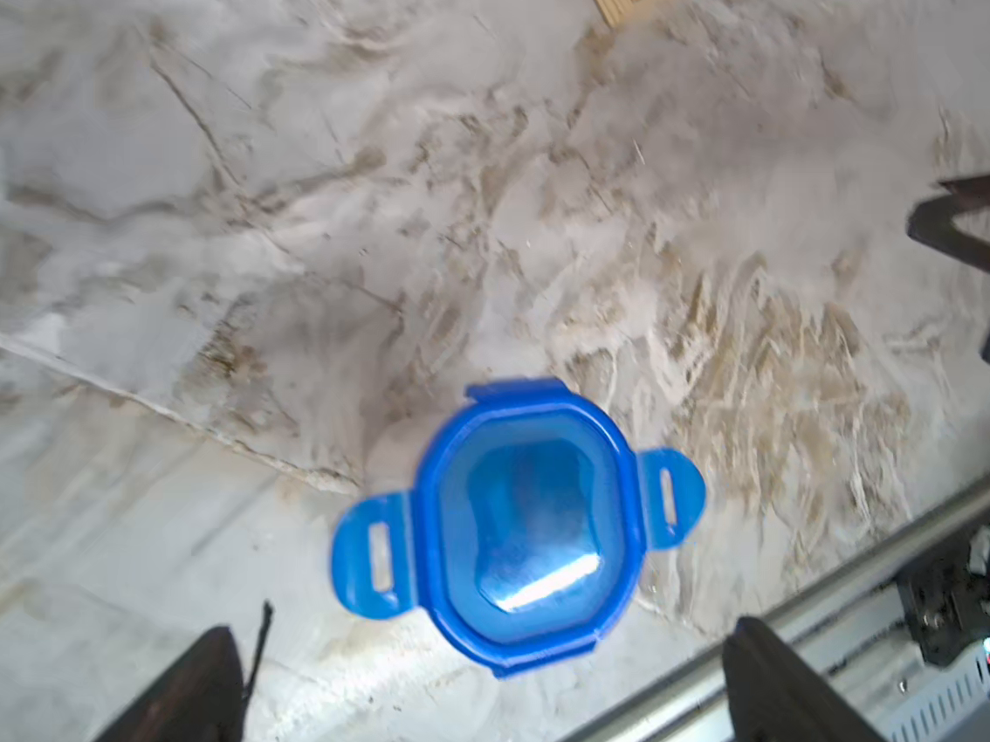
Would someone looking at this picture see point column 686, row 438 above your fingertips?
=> Yes.
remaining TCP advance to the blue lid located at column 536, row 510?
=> 8.5 cm.
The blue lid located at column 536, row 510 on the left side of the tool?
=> No.
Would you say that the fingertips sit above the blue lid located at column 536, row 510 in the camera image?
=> No.
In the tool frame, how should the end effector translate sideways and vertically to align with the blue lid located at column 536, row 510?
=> 1.5 cm to the right, then 5.3 cm down.
